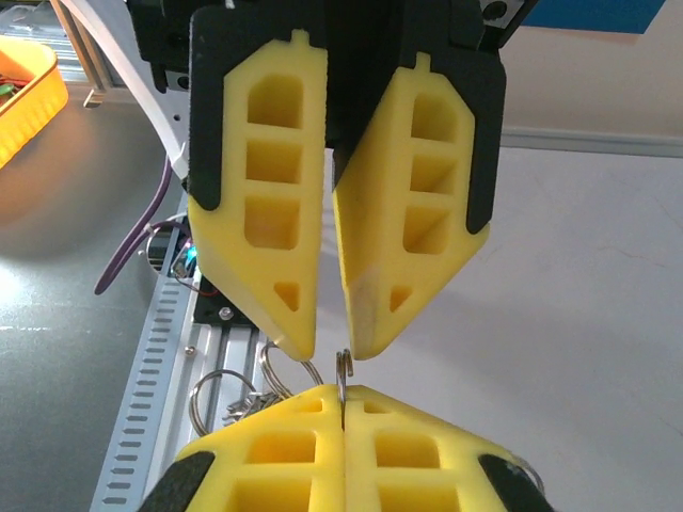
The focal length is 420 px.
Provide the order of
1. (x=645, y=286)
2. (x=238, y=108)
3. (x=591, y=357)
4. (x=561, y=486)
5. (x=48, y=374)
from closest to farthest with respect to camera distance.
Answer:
(x=238, y=108), (x=561, y=486), (x=48, y=374), (x=591, y=357), (x=645, y=286)

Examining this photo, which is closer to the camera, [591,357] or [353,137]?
[353,137]

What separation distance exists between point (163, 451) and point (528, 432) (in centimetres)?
33.5

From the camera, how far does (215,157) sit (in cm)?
7.7

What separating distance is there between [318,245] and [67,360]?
0.425 meters

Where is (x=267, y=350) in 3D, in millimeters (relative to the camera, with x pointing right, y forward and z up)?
(-72, 419, -94)

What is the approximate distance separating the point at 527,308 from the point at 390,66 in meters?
0.441

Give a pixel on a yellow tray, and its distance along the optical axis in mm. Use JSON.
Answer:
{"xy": [32, 107], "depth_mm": 541}

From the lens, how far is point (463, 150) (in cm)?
9.1

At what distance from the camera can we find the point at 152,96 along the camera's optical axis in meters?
0.337

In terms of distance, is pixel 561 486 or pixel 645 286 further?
pixel 645 286

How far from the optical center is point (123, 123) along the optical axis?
59.8 cm

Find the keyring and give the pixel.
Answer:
[342, 368]

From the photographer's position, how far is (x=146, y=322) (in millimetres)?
431

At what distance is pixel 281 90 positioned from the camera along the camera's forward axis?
8.3cm

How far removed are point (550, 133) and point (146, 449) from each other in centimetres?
70.5

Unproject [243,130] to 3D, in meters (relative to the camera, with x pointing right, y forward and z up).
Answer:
(-0.018, 0.078, 0.023)

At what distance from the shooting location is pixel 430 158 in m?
0.090

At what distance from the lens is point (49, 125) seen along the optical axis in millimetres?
585
